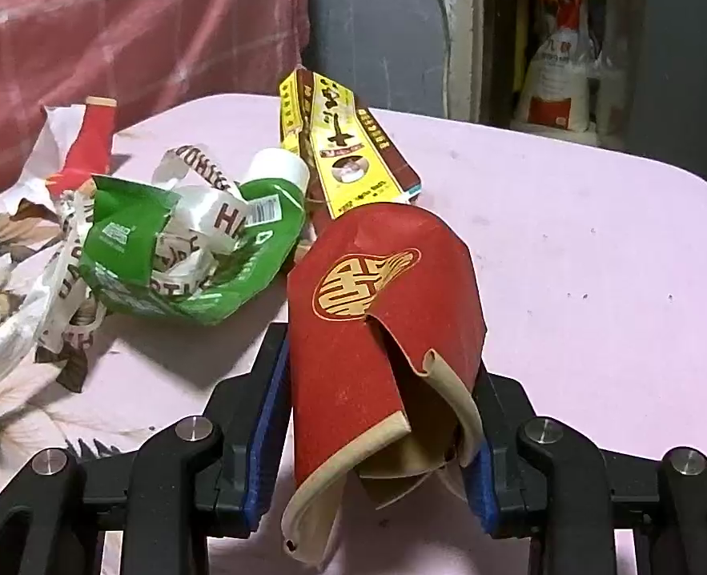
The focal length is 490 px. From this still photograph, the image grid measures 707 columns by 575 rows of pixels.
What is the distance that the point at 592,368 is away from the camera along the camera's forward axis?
158 mm

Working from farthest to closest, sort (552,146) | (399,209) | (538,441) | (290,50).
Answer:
(290,50) > (552,146) > (399,209) > (538,441)

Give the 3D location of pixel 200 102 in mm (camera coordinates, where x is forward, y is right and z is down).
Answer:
(406, -140, -163)

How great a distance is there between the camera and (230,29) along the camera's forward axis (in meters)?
0.511

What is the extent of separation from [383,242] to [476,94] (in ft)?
2.481

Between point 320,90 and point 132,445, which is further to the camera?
point 320,90

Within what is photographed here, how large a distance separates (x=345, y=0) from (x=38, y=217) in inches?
25.36

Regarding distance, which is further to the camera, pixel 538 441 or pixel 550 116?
pixel 550 116

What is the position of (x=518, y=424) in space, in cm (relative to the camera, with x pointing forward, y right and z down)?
(8.5, 3.0, 2.6)

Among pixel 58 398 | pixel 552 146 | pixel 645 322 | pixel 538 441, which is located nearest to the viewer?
pixel 538 441

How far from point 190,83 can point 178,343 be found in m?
0.403

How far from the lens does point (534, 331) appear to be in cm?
17.6

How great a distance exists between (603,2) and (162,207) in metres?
1.658

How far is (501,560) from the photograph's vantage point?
0.355ft

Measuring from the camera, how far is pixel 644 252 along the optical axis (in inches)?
8.13

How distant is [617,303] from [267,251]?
144 mm

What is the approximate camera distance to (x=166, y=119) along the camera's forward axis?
376 mm

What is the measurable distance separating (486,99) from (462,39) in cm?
17.6

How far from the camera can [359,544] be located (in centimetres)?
11.5

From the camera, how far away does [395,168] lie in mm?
249

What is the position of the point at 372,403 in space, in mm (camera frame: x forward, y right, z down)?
(81, 3, 20)

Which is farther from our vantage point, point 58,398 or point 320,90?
point 320,90

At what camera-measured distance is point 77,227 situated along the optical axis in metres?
0.160
